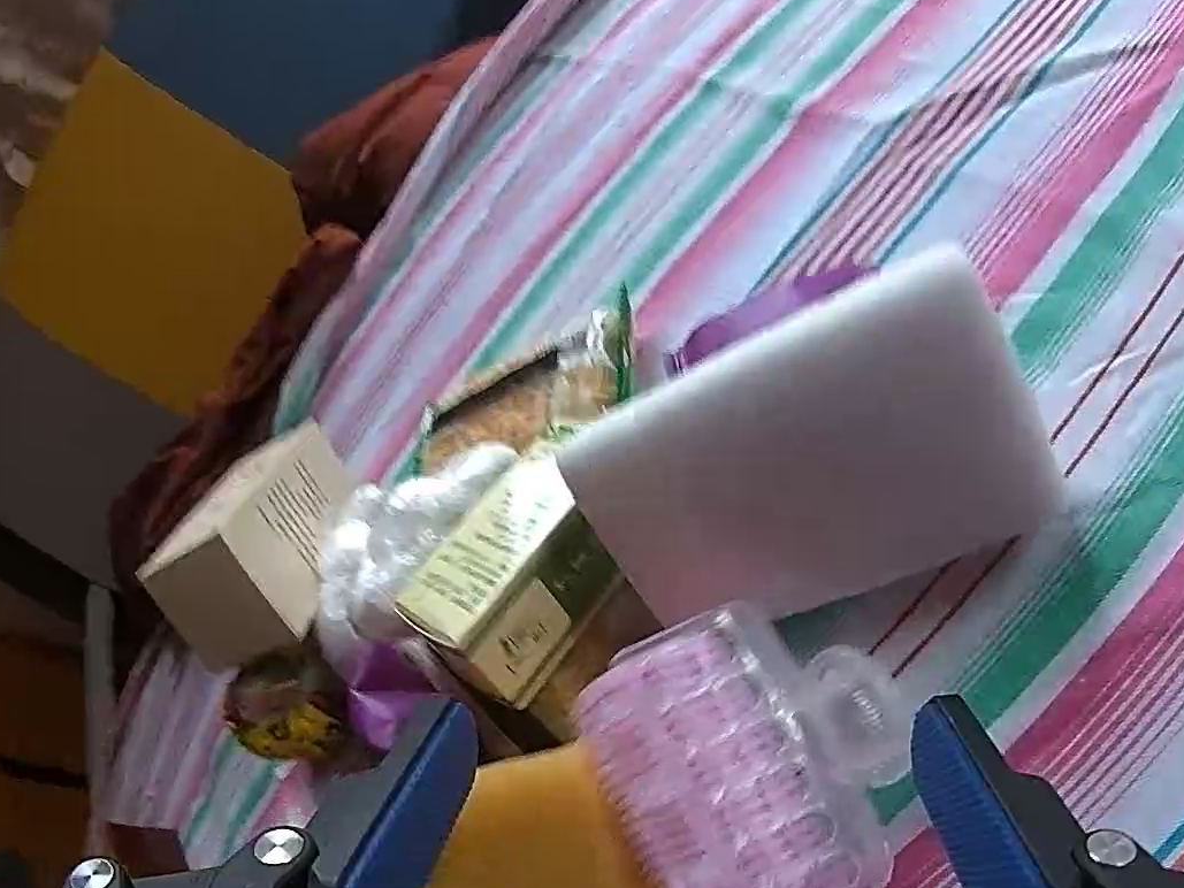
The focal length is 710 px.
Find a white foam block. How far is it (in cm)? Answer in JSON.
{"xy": [812, 443], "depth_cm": 13.5}
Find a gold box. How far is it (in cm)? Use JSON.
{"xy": [513, 581], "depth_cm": 16.2}
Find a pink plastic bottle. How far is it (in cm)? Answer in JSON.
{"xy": [743, 811], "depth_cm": 12.4}
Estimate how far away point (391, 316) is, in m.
0.347
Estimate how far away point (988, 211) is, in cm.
17.0
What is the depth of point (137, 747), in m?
0.459
